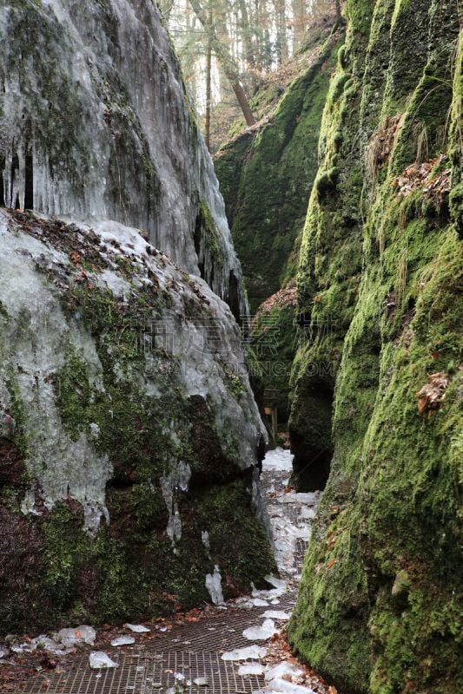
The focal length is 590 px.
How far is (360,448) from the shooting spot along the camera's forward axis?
5.82 meters

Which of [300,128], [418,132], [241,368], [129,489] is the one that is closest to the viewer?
[418,132]

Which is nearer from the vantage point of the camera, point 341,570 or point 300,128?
point 341,570

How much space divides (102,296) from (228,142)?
1970 centimetres

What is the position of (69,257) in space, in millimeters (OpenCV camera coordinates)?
(-1944, -1082, 7070)

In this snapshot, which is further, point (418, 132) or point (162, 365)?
point (162, 365)

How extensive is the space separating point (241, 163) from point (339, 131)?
13372 mm

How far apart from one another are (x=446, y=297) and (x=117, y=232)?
555cm

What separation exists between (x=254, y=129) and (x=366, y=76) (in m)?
17.1

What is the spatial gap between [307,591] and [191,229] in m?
7.45

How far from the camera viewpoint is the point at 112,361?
686cm

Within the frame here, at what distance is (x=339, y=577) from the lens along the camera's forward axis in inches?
178

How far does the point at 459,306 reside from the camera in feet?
11.9

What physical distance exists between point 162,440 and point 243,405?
1.76m

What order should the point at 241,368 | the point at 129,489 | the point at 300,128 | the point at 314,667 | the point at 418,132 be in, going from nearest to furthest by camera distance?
1. the point at 314,667
2. the point at 418,132
3. the point at 129,489
4. the point at 241,368
5. the point at 300,128

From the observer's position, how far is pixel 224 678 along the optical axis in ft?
14.7

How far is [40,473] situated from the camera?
5.75 meters

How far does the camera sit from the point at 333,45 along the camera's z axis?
22.6 metres

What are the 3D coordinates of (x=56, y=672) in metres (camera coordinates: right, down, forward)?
(-1.32, 2.47, 4.45)

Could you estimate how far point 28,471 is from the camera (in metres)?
5.67

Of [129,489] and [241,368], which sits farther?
[241,368]

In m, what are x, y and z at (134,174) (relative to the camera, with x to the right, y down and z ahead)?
(-1.51, -2.68, 9.12)

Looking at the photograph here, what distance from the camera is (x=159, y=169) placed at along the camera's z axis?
1002 cm
